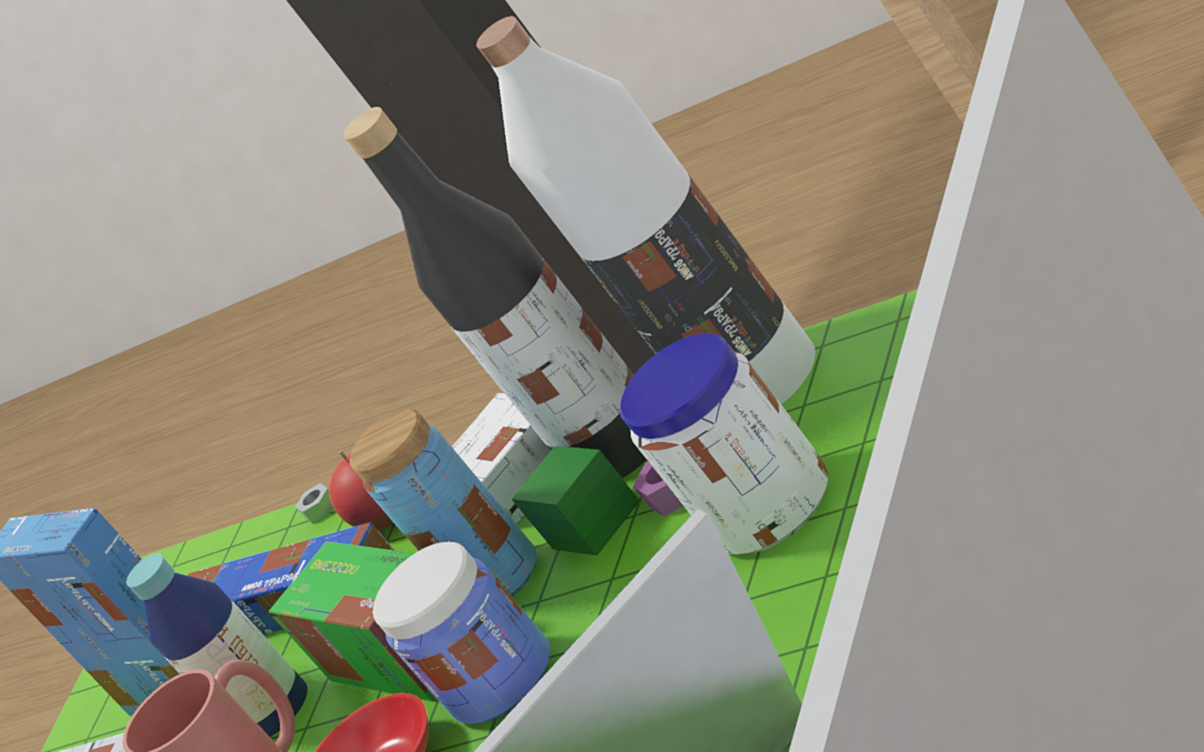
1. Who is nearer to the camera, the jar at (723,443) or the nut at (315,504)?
the jar
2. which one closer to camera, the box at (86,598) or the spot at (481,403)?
the box at (86,598)
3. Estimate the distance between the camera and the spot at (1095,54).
6.2 feet
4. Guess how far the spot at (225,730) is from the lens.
6.4 feet
